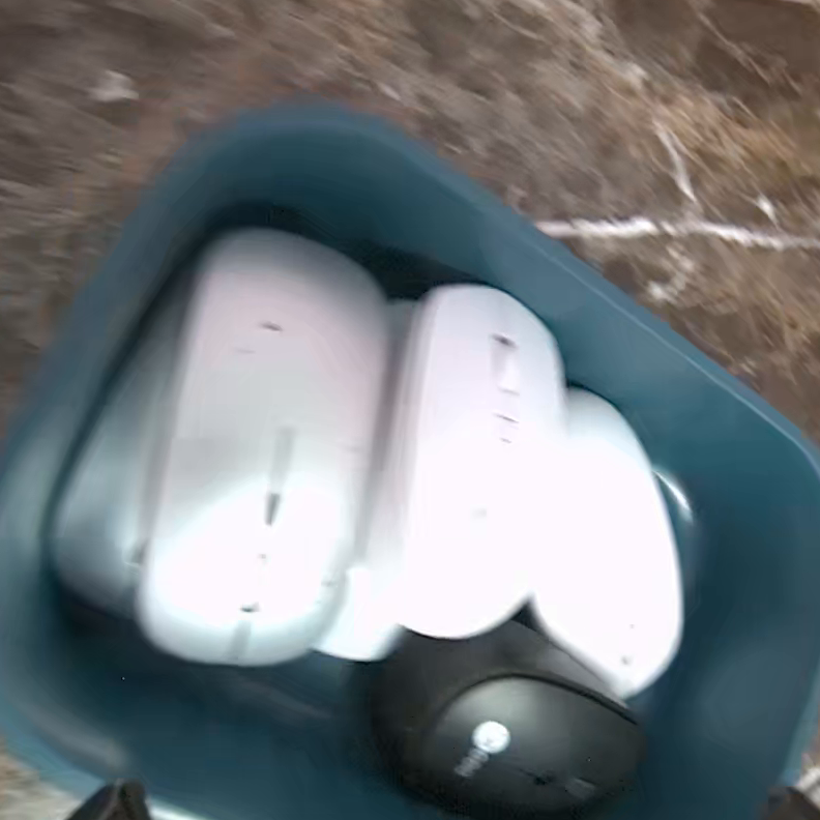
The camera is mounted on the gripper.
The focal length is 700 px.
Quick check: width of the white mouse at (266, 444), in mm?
About 50 mm.
